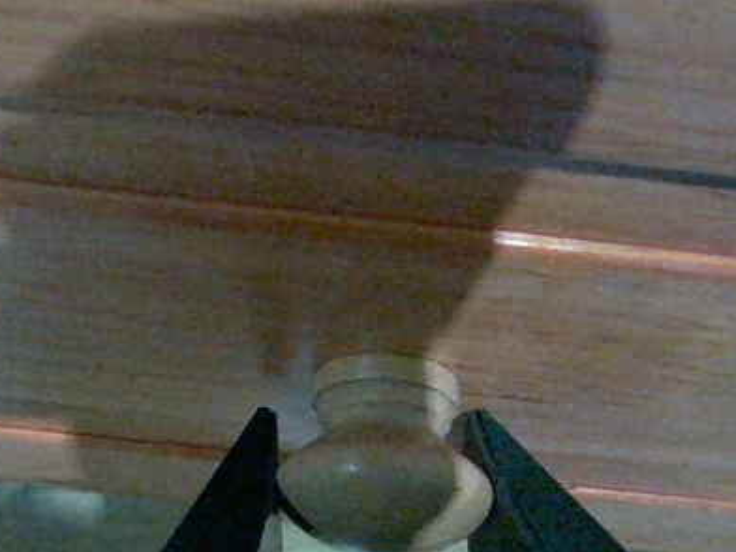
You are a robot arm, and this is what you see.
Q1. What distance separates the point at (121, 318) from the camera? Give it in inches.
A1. 3 in or so.

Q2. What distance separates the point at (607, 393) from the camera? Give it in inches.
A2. 4 in or so.

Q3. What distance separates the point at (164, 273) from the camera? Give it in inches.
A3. 3 in or so.

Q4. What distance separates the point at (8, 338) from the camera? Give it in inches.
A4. 4 in or so.

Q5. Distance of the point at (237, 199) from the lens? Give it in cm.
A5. It's 6 cm away.

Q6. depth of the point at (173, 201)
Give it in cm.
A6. Looks like 6 cm.

